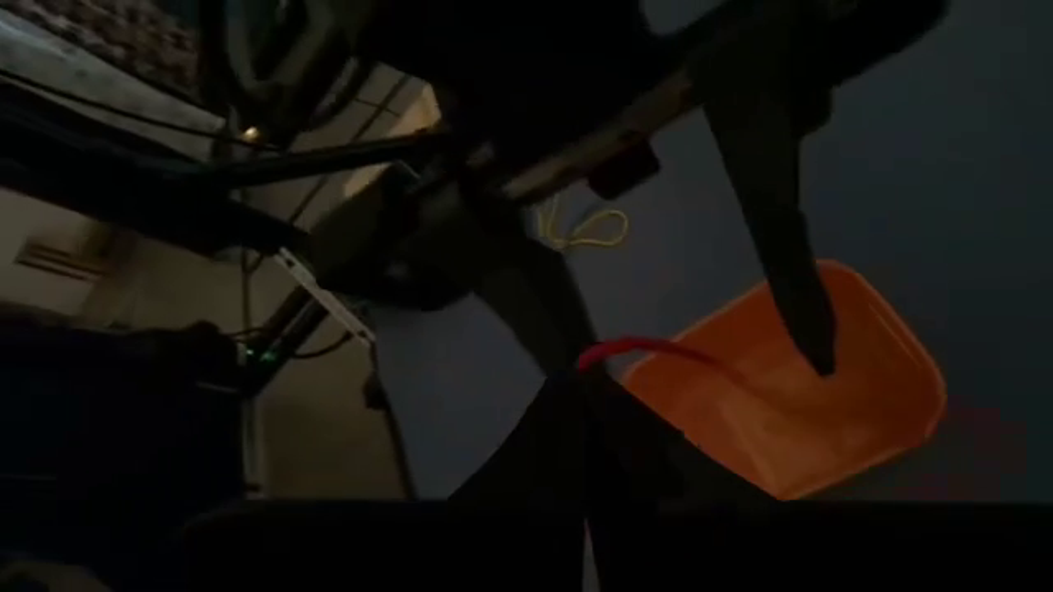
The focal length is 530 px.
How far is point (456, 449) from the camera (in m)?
0.490
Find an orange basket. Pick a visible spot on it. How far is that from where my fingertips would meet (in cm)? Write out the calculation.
Where the fingertips would meet: at (583, 390), depth: about 10.9 cm
Orange basket: at (798, 428), depth: about 31.5 cm
Ahead = object depth - fingertip depth = 31.5 - 10.9 = 20.6 cm
Right of the fingertips: about 14.8 cm
Down from the fingertips: about 5.8 cm
Total distance = sqrt(ahead^2 + right^2 + down^2) = sqrt(20.6^2 + 14.8^2 + 5.8^2) = 26.0 cm
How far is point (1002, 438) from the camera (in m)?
0.260
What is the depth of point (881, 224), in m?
0.324
